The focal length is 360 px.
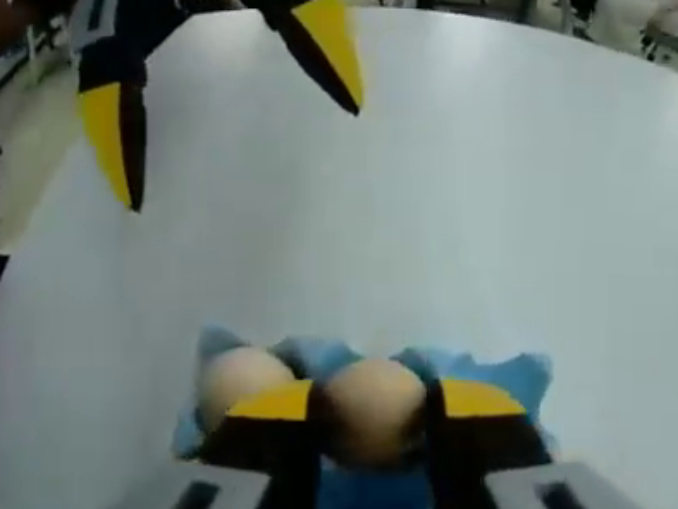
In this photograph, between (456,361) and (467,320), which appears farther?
(467,320)

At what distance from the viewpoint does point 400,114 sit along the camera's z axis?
25.1 cm

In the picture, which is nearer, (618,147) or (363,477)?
(363,477)

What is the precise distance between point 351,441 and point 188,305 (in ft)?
0.384

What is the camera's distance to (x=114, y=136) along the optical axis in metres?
0.105

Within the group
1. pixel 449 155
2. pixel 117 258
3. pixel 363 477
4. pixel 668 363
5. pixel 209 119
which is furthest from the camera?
pixel 209 119

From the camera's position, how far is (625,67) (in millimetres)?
303

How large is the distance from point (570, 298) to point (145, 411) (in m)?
0.229

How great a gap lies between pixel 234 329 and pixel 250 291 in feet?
0.072

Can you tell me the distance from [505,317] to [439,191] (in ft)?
0.282

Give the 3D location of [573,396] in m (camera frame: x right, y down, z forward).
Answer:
(0.111, 0.074, 0.141)

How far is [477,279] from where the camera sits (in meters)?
0.179

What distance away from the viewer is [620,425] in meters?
0.127

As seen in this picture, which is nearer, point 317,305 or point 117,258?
point 317,305

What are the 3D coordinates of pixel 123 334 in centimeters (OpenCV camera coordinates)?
(-12.0, 4.7, 17.2)

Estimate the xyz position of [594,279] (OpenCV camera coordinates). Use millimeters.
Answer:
(146, 19, 171)

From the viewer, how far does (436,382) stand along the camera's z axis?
0.361ft

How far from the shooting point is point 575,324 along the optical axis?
16.0cm

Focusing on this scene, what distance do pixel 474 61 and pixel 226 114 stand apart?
234mm

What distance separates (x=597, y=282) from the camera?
17.0 centimetres

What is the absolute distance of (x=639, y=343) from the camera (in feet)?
0.484

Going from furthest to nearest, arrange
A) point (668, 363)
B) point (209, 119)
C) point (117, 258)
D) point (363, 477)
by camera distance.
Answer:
1. point (209, 119)
2. point (117, 258)
3. point (668, 363)
4. point (363, 477)

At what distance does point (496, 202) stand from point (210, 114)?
0.740ft
